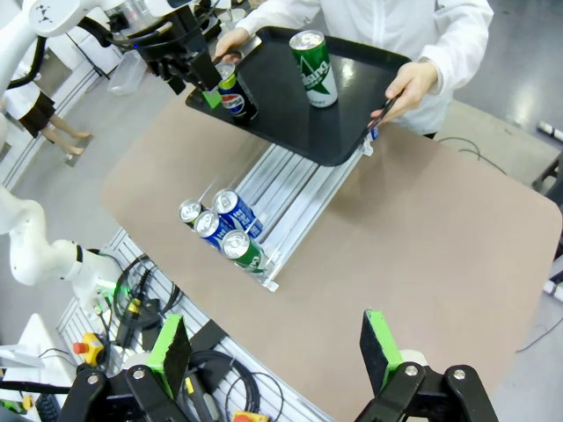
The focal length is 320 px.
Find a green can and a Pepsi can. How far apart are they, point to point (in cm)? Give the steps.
Green can: pixel (239, 248), depth ≈ 52.6 cm
Pepsi can: pixel (209, 226), depth ≈ 56.4 cm
Difference across the image ≈ 6.9 cm
Depth difference = 56.4 - 52.6 = 3.8 cm
Straight-line distance = sqrt(difference across the image^2 + depth difference^2) = sqrt(6.9^2 + 3.8^2) = 7.9 cm
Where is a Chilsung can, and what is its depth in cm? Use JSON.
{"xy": [308, 44], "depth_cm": 43.1}
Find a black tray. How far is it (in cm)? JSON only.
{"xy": [323, 135], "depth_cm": 51.1}
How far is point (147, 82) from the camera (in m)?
2.915
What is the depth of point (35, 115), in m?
2.096
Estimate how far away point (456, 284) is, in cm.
52.3
